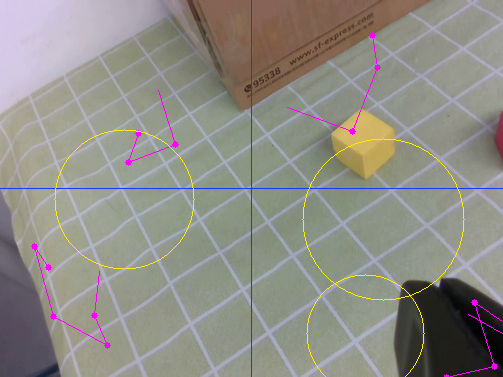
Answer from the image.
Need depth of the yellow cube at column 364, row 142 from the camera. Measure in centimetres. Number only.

38.0

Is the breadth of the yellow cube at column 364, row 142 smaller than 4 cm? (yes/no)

no

